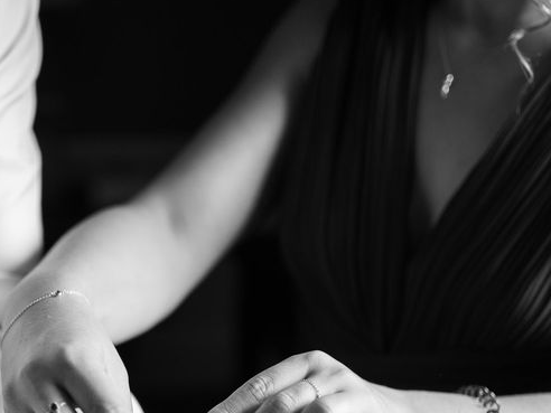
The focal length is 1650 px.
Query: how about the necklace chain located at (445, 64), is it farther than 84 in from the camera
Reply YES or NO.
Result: NO
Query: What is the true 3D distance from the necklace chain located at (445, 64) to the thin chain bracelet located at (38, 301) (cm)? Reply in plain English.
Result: From the necklace chain located at (445, 64) to the thin chain bracelet located at (38, 301) it is 42.7 cm.
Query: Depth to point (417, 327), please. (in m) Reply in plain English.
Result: Point (417, 327) appears at a camera distance of 1.324 m.
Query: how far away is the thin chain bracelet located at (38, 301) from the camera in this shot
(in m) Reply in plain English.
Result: From the viewpoint of this photo, the thin chain bracelet located at (38, 301) is 1.131 m away.
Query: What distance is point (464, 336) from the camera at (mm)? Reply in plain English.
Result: Point (464, 336) lies at roughly 1300 mm from the camera.
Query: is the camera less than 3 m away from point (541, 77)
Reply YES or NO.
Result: YES
